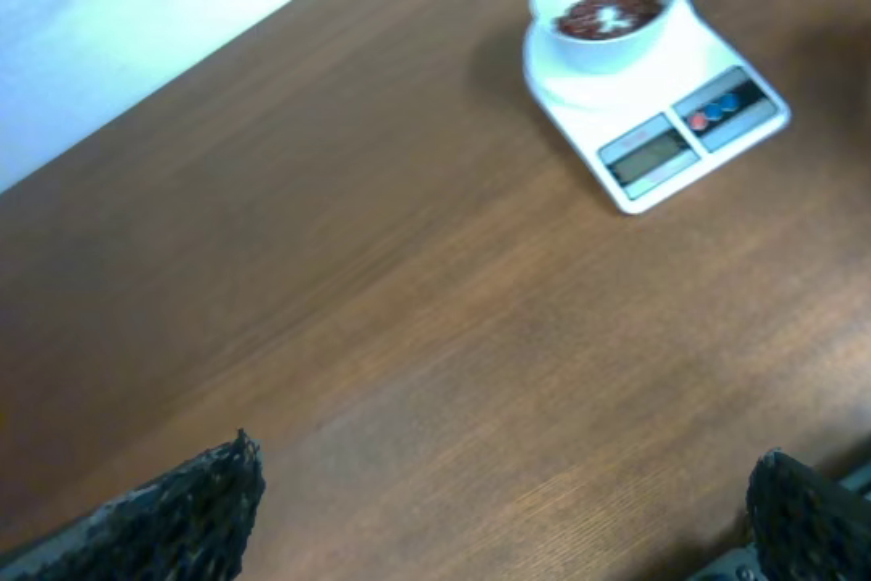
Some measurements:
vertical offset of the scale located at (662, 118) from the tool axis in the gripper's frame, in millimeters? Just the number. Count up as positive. +11
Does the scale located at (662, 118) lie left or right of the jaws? right
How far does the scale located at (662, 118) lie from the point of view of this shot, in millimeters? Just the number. 428
